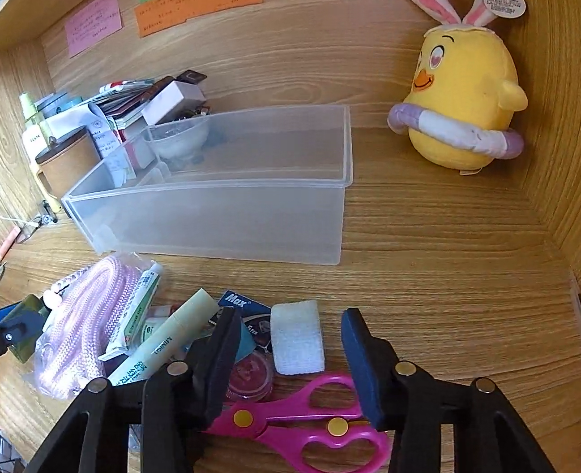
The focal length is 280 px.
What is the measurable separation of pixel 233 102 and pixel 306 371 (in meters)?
0.40

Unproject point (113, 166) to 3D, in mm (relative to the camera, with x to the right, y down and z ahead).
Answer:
(-200, -82, 260)

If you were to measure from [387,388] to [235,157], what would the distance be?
31.2cm

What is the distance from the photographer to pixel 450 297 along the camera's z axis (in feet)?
0.55

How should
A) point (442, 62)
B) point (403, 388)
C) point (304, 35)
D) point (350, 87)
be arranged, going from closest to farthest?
point (403, 388)
point (442, 62)
point (304, 35)
point (350, 87)

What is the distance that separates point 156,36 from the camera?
317mm

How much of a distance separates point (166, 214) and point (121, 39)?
0.39 m

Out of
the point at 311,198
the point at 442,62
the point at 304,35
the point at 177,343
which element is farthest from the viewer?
the point at 304,35

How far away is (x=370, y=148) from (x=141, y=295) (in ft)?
1.03

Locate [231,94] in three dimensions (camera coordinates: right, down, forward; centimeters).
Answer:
(-9.1, -22.1, 38.4)

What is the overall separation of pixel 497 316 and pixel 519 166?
0.22 m

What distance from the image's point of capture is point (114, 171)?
0.861 feet

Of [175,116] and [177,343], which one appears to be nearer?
[177,343]

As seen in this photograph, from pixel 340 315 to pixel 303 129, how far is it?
20.6cm

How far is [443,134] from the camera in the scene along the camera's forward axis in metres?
0.21

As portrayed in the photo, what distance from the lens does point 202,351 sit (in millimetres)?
83

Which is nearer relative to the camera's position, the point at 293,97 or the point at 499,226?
the point at 499,226

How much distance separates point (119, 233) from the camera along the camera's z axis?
0.731 ft

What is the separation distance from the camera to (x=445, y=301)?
16.4cm

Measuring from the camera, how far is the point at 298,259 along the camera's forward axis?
0.20m

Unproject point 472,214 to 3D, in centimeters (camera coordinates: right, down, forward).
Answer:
(17.7, -2.3, 22.6)

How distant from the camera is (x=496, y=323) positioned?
5.60 inches

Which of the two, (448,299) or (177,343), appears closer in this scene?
(177,343)
